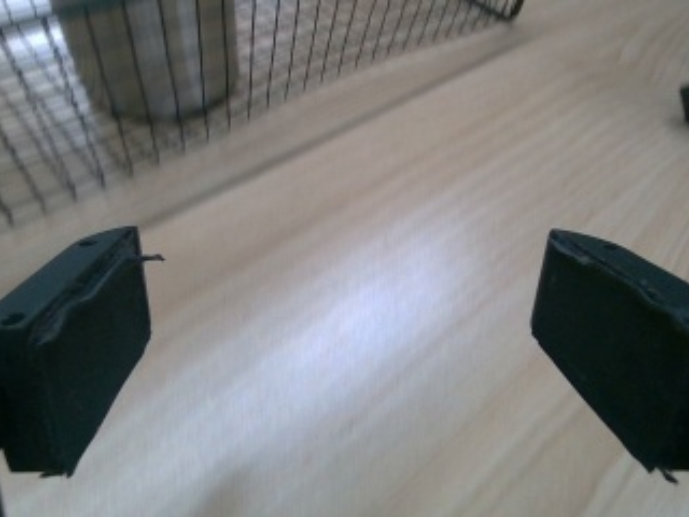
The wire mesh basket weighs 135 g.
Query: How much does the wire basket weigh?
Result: 135 g.
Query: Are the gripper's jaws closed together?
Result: No, the two jaws are wide apart.
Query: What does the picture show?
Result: A gripper's two dark jaws are open above a pale wood-grain surface, with a dark wire mesh basket and a greyish cylindrical object behind it at the top left.
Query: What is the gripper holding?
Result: The gripper isn't holding anything.
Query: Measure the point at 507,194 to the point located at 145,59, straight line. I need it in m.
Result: 0.184 m
